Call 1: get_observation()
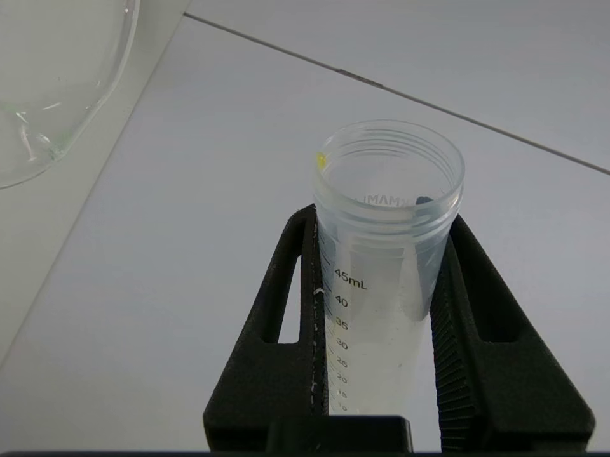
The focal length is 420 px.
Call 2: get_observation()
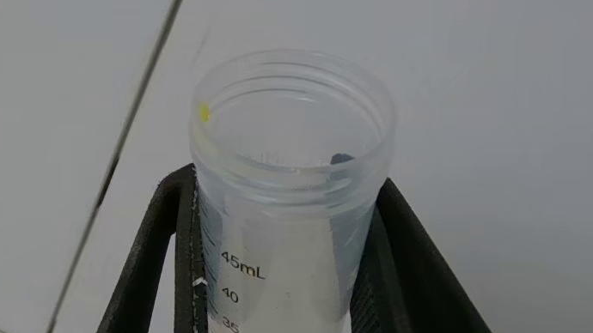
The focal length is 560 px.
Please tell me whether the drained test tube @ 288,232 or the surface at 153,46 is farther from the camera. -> the surface at 153,46
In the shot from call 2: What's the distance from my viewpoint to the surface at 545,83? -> 10.8 inches
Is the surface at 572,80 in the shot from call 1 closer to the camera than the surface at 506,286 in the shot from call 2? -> no
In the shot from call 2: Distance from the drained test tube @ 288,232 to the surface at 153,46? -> 7.0 inches
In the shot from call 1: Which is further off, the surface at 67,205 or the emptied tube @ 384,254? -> the surface at 67,205
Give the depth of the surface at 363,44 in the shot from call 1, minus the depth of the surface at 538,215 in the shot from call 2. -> 3.3 inches
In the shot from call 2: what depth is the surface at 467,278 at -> 13.4 inches
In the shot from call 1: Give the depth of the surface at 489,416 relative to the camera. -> 3.5 inches
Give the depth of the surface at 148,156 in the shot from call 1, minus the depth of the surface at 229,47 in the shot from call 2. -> 2.9 inches
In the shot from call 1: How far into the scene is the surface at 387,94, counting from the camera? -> 15.2 inches
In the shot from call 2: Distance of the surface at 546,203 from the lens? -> 12.2 inches
